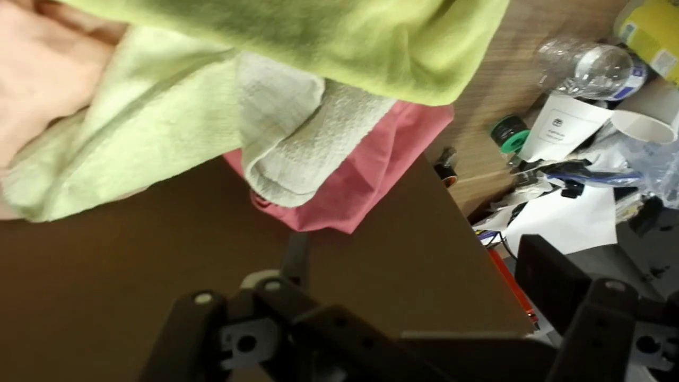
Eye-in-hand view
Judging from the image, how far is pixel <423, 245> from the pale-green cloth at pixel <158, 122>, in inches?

9.5

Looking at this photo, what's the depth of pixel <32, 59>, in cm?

18.8

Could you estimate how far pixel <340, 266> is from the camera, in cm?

33.5

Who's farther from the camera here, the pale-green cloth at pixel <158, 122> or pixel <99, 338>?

pixel <99, 338>

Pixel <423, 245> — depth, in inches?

14.2

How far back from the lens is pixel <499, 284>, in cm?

35.0

